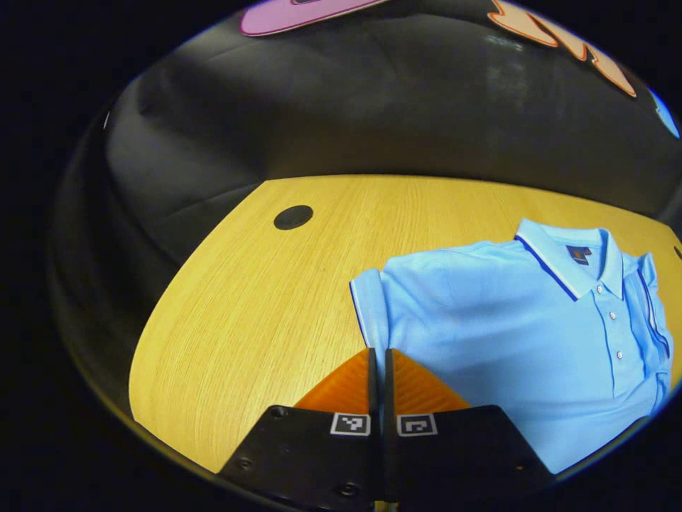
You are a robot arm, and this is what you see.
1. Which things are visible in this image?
A light blue polo shirt, a wooden table with a round black spot, a black backdrop with colourful shapes, and a gripper with orange fingers and black-and-white markers are visible.
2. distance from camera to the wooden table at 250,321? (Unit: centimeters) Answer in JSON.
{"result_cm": 18.0}
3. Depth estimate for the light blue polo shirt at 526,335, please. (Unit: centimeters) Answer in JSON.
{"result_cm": 11.8}
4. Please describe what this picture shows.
The picture shows a light blue polo shirt laid on a wooden table in front of a black backdrop, with a gripper with orange fingers in the foreground.
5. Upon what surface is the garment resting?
The garment is resting on a wooden table.
